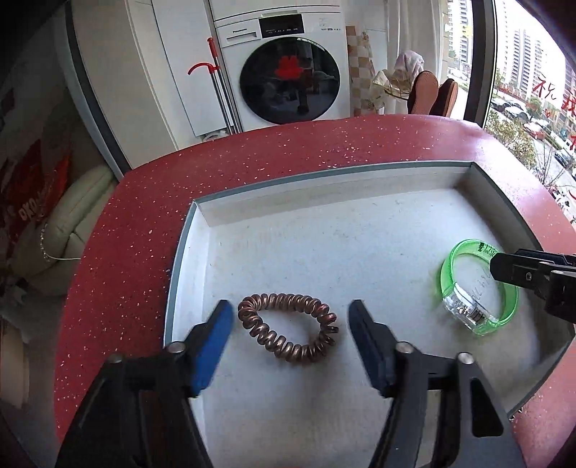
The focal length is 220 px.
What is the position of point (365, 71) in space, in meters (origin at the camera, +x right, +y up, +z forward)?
(0.408, 0.950, 0.879)

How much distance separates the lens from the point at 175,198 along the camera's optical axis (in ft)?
0.817

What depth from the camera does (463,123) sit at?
11.98 inches

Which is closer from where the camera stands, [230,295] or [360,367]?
[360,367]

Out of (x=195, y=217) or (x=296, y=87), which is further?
(x=296, y=87)

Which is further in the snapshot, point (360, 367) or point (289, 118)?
point (289, 118)

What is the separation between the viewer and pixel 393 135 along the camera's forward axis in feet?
0.902

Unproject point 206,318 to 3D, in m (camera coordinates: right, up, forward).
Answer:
(-0.061, -0.052, 0.146)

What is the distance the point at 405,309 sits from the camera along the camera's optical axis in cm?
12.9

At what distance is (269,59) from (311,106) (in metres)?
0.338

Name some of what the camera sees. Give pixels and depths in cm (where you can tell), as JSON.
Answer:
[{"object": "green bangle", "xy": [479, 284]}, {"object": "copper coil bracelet", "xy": [288, 329]}, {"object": "shallow tray", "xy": [184, 248], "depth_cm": 14.9}]

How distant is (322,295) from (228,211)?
0.355 feet

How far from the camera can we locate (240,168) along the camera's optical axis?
0.264 m

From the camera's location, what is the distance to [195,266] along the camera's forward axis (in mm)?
160

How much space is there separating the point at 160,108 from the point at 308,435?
0.995m

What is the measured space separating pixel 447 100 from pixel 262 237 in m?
0.943

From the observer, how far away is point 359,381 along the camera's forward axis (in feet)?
0.351

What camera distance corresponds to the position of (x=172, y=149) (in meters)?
0.787
